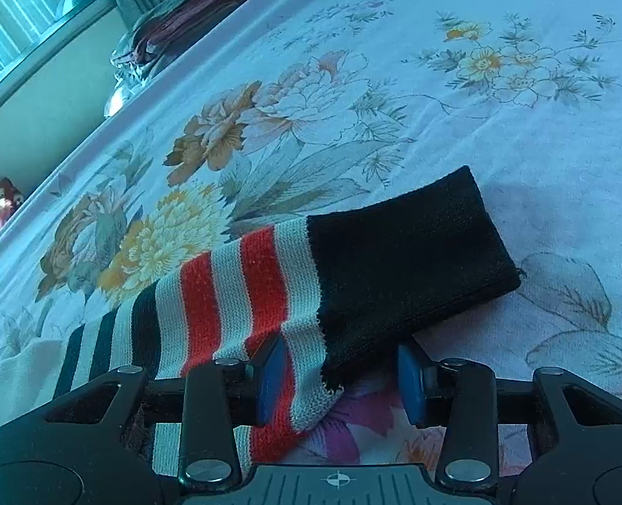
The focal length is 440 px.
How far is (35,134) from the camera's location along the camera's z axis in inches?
62.46

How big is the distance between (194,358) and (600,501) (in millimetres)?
179

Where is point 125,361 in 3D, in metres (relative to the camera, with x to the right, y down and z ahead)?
(-0.098, 0.058, 0.214)

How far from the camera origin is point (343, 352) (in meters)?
0.161

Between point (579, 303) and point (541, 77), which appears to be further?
point (541, 77)

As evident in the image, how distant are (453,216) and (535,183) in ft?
0.140

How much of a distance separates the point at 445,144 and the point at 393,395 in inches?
5.04

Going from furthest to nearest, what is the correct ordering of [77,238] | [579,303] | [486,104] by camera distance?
1. [77,238]
2. [486,104]
3. [579,303]

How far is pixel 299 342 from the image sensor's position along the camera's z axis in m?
0.174

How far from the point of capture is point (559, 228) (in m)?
0.152

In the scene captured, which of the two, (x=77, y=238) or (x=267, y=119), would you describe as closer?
(x=267, y=119)

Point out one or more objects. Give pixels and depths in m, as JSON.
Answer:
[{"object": "black cuff", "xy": [398, 255], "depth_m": 0.172}, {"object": "flowered bed", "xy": [605, 23], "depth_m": 0.208}]

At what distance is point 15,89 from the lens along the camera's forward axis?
1.478m

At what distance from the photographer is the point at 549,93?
197 millimetres

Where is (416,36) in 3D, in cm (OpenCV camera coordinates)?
(7.6, -15.9, 29.1)

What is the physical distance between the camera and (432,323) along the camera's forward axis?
0.154 metres

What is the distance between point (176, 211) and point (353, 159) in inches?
5.14

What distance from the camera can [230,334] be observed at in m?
0.200
